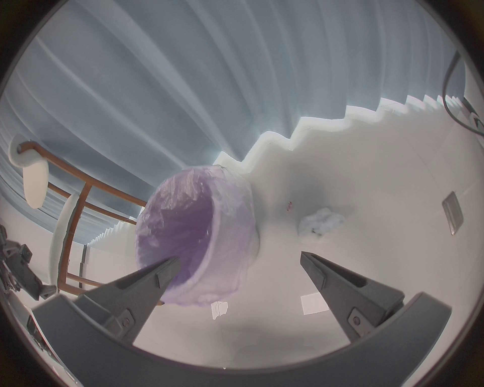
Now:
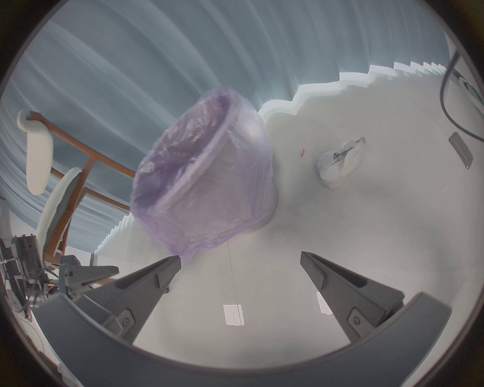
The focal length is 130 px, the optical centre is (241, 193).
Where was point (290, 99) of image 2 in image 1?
[288, 136]
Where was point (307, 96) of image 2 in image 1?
[308, 130]
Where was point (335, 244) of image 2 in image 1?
[299, 296]
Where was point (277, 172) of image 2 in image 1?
[263, 221]
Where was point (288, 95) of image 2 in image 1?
[286, 133]
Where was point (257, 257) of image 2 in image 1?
[237, 293]
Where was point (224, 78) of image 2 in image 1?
[220, 114]
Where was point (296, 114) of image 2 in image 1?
[292, 151]
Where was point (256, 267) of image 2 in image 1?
[236, 301]
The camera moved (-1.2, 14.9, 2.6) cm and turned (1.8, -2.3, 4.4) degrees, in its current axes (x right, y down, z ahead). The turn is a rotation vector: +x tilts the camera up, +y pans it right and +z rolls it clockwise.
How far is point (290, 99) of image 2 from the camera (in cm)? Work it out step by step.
In image 1: (288, 136)
Lens distortion: too large to triangulate
Depth by eye ≈ 41.4 cm
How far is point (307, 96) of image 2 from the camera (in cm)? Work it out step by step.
In image 1: (308, 130)
Lens distortion: too large to triangulate
Depth by eye ≈ 43.7 cm
